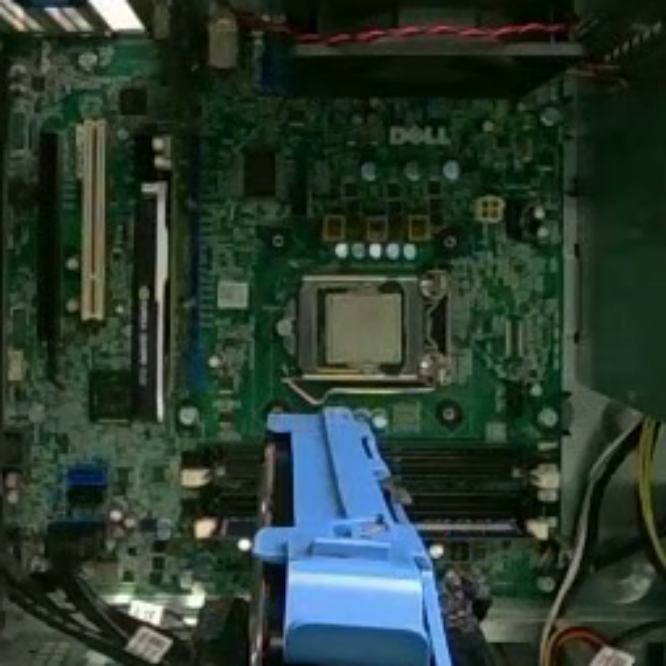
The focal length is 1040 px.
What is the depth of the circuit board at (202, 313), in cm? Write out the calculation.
Real size ~ 23.9 cm
Edges: (10, 312), (560, 315)
Size in pixels = sqrt((560 - 10)**2 + (315 - 312)**2) = 550 px
Depth = focal length * real size / size in pixels = 1040 * 23.9 / 550 = 45.2 cm
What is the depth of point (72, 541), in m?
0.426
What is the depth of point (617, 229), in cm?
40.6
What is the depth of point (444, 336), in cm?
44.8
